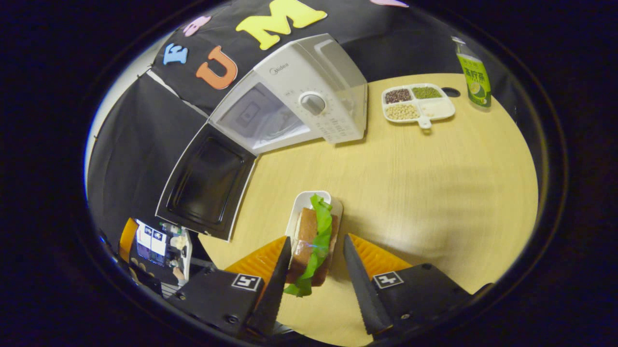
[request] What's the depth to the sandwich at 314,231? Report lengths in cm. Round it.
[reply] 13 centimetres
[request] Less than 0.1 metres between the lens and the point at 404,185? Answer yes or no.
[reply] no
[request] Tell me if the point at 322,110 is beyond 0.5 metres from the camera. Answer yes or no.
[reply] no
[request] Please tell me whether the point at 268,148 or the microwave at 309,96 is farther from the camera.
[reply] the point at 268,148
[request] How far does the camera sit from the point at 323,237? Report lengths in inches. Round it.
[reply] 5 inches
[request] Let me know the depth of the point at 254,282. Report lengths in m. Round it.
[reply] 0.06 metres
